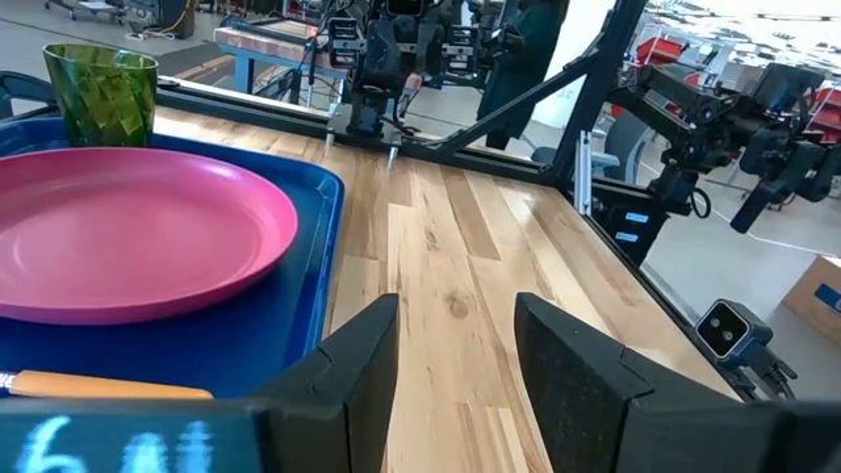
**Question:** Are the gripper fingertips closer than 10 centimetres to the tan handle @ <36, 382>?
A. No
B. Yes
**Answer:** A.

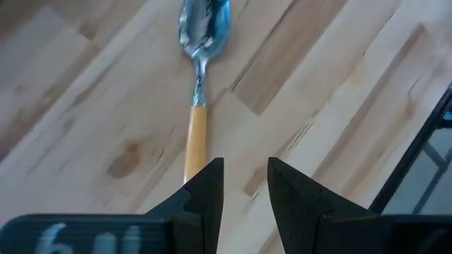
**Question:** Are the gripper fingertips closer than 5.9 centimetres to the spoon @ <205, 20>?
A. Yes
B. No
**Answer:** B.

